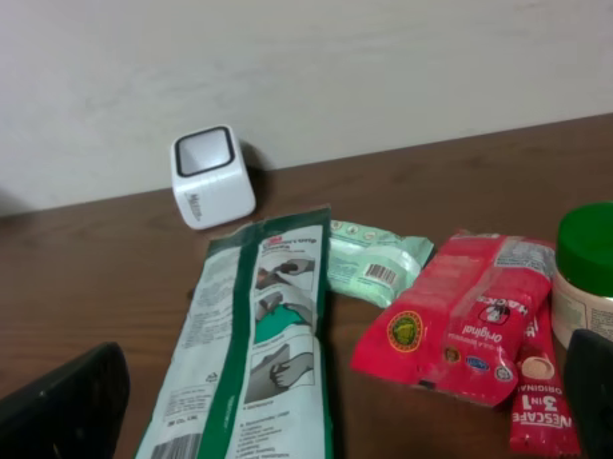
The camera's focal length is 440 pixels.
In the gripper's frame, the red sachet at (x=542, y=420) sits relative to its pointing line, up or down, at 0.124 m down.
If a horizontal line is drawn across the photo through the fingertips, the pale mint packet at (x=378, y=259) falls above it.
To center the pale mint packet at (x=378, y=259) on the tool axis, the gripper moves 0.032 m to the right and 0.113 m down.
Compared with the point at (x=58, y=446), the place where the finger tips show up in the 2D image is higher.
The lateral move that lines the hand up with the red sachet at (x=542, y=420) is 0.109 m to the right.
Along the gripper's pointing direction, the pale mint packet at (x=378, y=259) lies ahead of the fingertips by 0.246 m.
